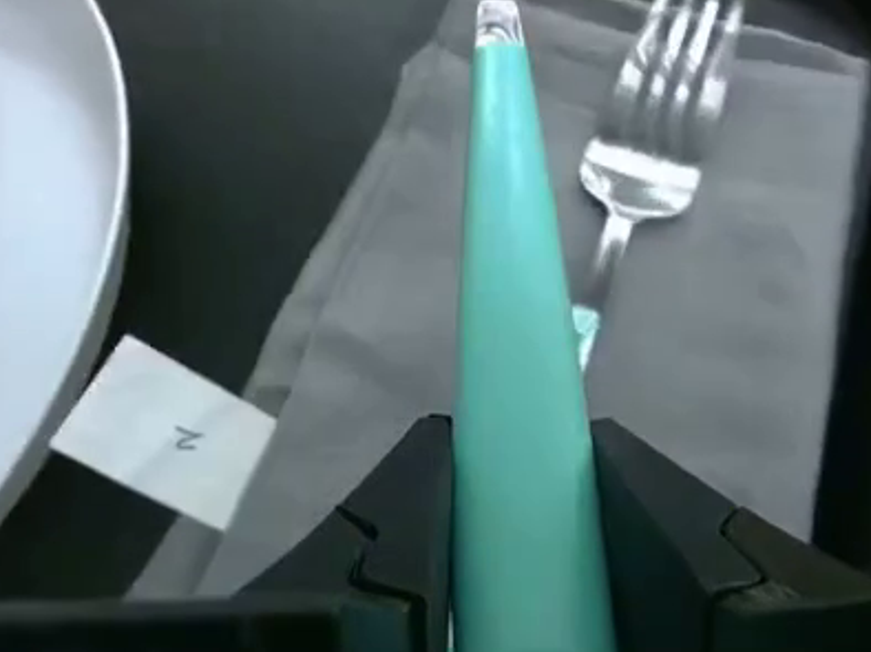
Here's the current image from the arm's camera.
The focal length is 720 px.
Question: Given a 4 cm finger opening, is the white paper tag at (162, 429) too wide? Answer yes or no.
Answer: no

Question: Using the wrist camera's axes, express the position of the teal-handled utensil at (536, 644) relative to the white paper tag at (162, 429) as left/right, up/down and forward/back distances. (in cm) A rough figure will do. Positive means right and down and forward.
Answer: 7, 1, -7

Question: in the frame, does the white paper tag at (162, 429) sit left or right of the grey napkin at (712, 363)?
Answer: left

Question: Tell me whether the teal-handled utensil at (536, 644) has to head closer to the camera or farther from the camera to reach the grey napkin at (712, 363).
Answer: farther

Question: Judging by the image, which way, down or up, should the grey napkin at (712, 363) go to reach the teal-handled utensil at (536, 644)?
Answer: down

